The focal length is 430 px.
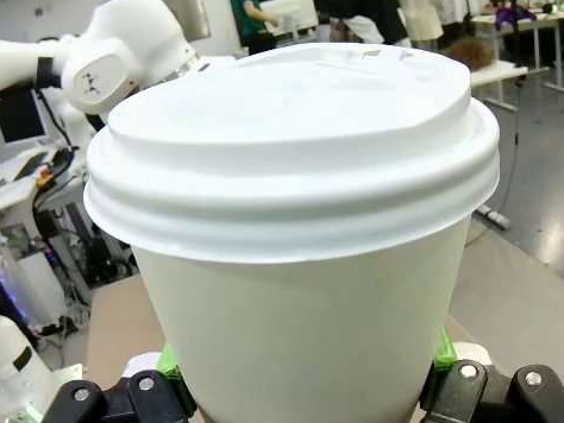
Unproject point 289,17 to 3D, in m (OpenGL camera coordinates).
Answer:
(0.091, 2.283, -4.745)

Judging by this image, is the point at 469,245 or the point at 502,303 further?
the point at 469,245

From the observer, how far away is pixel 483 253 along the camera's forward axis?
81.69 inches

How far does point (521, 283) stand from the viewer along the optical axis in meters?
1.80

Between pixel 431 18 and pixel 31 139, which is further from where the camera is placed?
pixel 431 18

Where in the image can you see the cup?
(293, 251)

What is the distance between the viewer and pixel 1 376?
2.126ft

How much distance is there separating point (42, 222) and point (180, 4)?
191.42 inches

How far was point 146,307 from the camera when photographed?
0.83 m

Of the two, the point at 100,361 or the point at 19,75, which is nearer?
the point at 19,75

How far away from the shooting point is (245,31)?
4175mm

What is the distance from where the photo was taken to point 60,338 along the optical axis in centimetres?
208.2

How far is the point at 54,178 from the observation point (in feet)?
7.08

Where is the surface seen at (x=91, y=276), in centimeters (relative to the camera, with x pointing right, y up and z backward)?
(-104.7, -36.0, -220.7)

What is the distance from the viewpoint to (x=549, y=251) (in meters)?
1.92

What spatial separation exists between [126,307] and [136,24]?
574mm

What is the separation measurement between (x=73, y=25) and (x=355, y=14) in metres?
4.49

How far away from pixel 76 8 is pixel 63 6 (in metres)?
0.20
